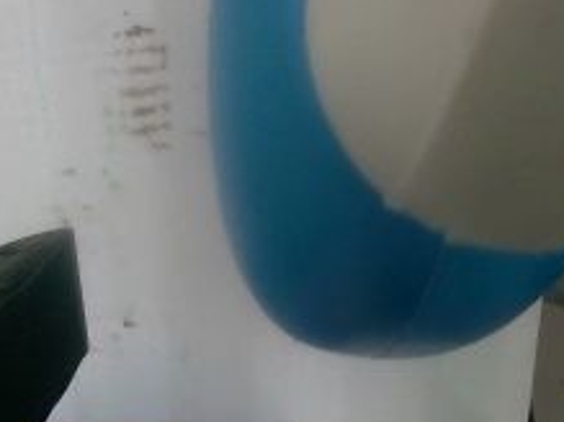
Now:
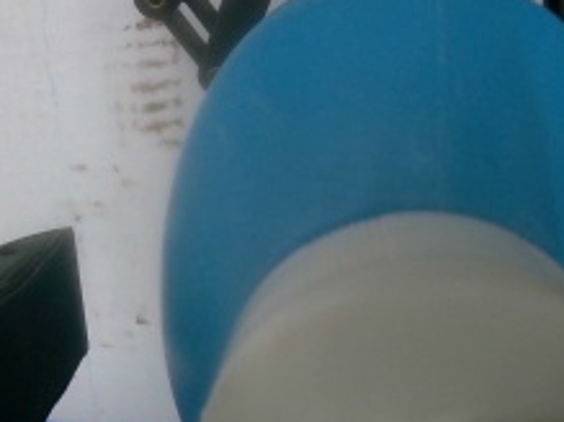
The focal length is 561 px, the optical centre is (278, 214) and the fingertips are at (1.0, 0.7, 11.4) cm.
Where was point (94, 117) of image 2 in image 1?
[83, 122]
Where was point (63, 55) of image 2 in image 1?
[52, 61]
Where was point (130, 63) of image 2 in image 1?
[119, 69]
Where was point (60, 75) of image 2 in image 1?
[50, 81]
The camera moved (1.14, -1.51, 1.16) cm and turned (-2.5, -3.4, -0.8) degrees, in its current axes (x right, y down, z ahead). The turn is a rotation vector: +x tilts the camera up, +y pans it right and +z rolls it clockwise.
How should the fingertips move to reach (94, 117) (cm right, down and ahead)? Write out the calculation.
Match in image 1: (83, 122)
Lens distortion: small
Corrected for the turn = (83, 122) rotated by (2.5, 3.4, 0.8) degrees = (120, 96)
Disparity in x = 120 - 94 = 26 px
Pixels from centre = 120 - 278 = -158 px
Depth = (focal length × move right - pixels from centre × move ahead) / disparity = (561 × 1.14 - (-158) × 1.16) / 26 = (639.54 - (-183.28)) / 26 = 822.82 / 26 = 31.6 cm
Right of the camera = (x - centre x) × depth / focal length = (94 - 278) × 31.6 / 561 = -10.4 cm
Down from the camera = (y - centre y) × depth / focal length = (117 - 214) × 31.6 / 561 = -5.5 cm
From the fingertips = (right, down, depth) - fingertips = (-10.4, -5.5, 31.6) - (1.0, 0.7, 11.4) = (-11.4, -6.2, 20.2) cm
Between the fingers? no
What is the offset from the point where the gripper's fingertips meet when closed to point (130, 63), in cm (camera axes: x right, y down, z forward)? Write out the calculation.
Match in image 1: (119, 69)
Lens distortion: small
Corrected for the turn = (119, 69) rotated by (2.5, 3.4, 0.8) degrees = (155, 43)
Disparity in x = 155 - 130 = 25 px
Pixels from centre = 155 - 278 = -123 px
Depth = (focal length × move right - pixels from centre × move ahead) / disparity = (561 × 1.14 - (-123) × 1.16) / 25 = (639.54 - (-142.68)) / 25 = 782.22 / 25 = 31.3 cm
Right of the camera = (x - centre x) × depth / focal length = (130 - 278) × 31.3 / 561 = -8.3 cm
Down from the camera = (y - centre y) × depth / focal length = (63 - 214) × 31.3 / 561 = -8.4 cm
From the fingertips = (right, down, depth) - fingertips = (-8.3, -8.4, 31.3) - (1.0, 0.7, 11.4) = (-9.3, -9.1, 19.9) cm
Between the fingers? no
